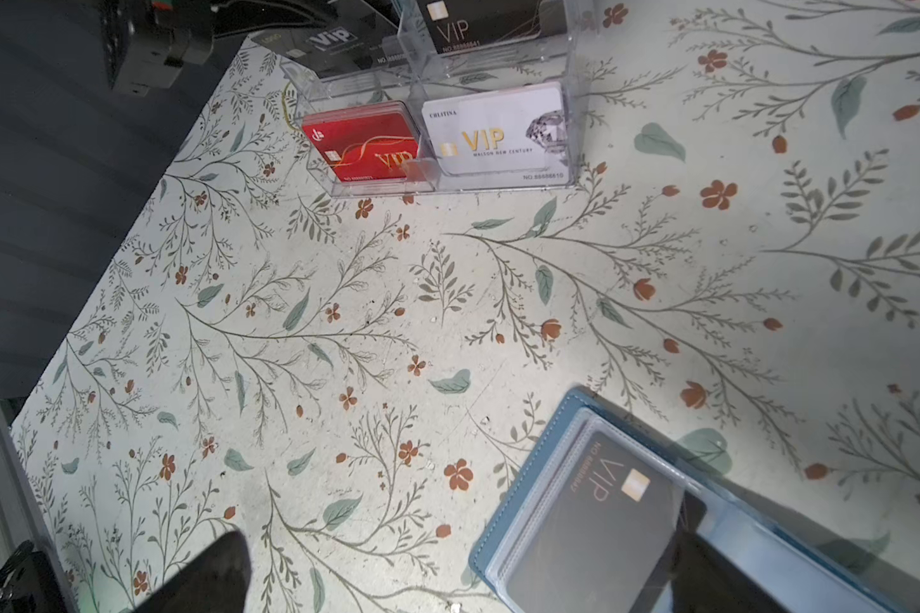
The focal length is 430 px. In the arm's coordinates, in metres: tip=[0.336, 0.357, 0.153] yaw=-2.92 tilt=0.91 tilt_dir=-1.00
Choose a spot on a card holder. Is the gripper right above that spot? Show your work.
Card holder: pixel (536, 469)
Spot straight below the gripper: (565, 519)
Offset right in the picture ≈ -0.015 m
Offset up in the picture ≈ 0.022 m
Picture right, in the arm's axes = (cos(yaw), sin(yaw)) = (cos(-2.92), sin(-2.92)) = (-0.976, -0.220)
Picture up, in the arm's axes = (-sin(yaw), cos(yaw)) = (0.220, -0.976)
Move = offset right × picture right + offset up × picture up = -0.015 × (-0.976, -0.220) + 0.022 × (0.220, -0.976) = (0.019, -0.018) m
New position = tip + move = (0.336, 0.357) + (0.019, -0.018) = (0.355, 0.339) m
Distance to move = √(0.019² + (-0.018)²) = 0.026 m
Lined up (within 0.02 m)? 0.026 ≥ 0.02, so no
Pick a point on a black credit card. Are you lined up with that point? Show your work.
Black credit card: pixel (593, 554)
Spot straight below the gripper: (565, 519)
Offset right in the picture ≈ 0.011 m
Offset up in the picture ≈ -0.014 m
Picture right, in the arm's axes = (cos(yaw), sin(yaw)) = (cos(-2.92), sin(-2.92)) = (-0.976, -0.220)
Picture up, in the arm's axes = (-sin(yaw), cos(yaw)) = (0.220, -0.976)
Move = offset right × picture right + offset up × picture up = 0.011 × (-0.976, -0.220) + (-0.014) × (0.220, -0.976) = (-0.014, 0.011) m
New position = tip + move = (0.336, 0.357) + (-0.014, 0.011) = (0.322, 0.368) m
Distance to move = √((-0.014)² + 0.011²) = 0.018 m
Lined up (within 0.02 m)? 0.018 < 0.02, so yes
